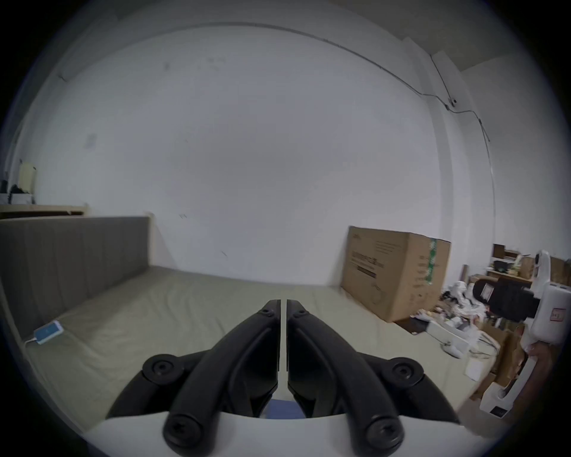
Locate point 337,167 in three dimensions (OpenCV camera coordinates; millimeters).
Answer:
(408, -489, 1248)

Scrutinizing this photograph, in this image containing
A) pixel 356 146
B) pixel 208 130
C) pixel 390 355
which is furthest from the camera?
pixel 356 146

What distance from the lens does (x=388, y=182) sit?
53.62 inches

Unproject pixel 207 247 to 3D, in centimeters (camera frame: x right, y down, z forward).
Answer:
(-55.0, 12.9, 110.5)

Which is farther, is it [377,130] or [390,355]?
[377,130]

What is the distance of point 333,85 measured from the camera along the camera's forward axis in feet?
3.90

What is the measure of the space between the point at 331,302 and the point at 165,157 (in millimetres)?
1543

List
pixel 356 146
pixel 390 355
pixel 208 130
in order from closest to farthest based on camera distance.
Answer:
pixel 390 355, pixel 208 130, pixel 356 146

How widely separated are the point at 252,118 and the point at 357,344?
4.979 ft

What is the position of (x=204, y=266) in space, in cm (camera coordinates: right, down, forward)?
(-58.5, 26.9, 110.7)

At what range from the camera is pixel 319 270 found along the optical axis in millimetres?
1278

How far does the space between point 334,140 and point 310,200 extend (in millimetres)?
560

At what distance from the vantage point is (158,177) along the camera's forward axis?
98.8 cm

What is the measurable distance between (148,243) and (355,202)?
5.346 feet

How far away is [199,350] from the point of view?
0.41 metres

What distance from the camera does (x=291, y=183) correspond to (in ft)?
3.90

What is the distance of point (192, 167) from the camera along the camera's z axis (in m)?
1.04

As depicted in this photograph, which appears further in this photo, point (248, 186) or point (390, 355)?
point (248, 186)

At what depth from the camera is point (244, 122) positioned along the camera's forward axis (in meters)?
1.08

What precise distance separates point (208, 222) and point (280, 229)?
1.658 ft

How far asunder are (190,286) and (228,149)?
941 mm

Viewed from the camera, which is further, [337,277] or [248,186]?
[337,277]

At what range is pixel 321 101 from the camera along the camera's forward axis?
3.881ft
